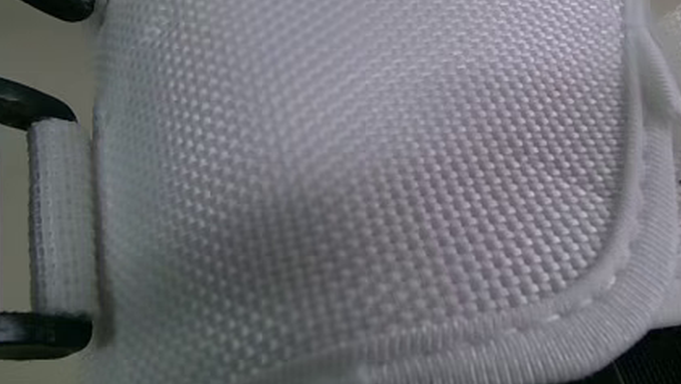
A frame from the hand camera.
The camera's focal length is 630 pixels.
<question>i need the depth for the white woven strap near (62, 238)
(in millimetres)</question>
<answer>Around 84 millimetres.</answer>
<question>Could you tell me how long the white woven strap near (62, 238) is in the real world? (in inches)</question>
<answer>Around 1 inch.</answer>
